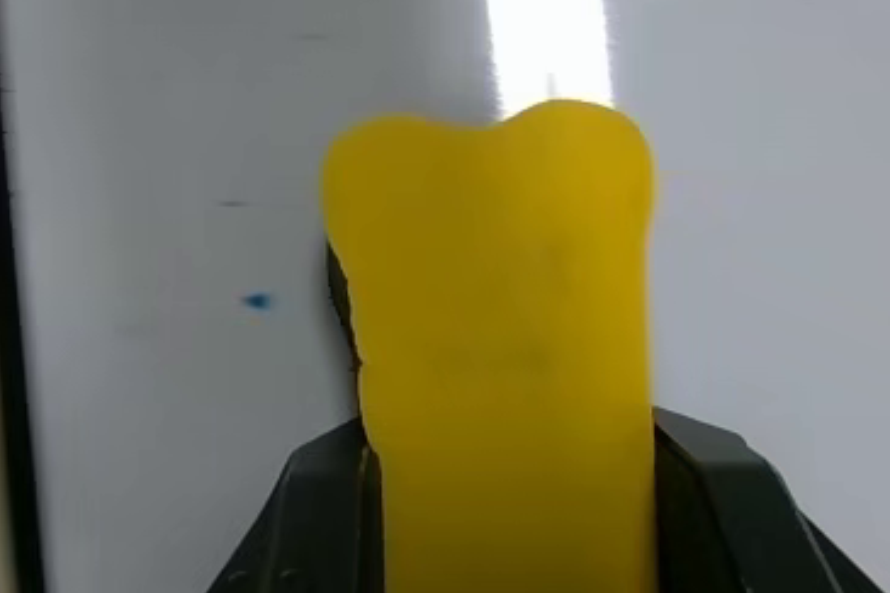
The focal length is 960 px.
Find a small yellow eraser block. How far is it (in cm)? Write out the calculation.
Position in the image: (487, 244)
Edges: (382, 472), (652, 458)
Size in pixels = √((652 - 382)² + (472 - 458)²) = 270 px
True size ≈ 2.4 cm
Depth = focal length · true size / size in pixels = 960 · 2.4 / 270 = 8.5 cm
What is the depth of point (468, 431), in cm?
8.5
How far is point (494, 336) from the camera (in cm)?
8.7
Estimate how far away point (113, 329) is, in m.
0.12
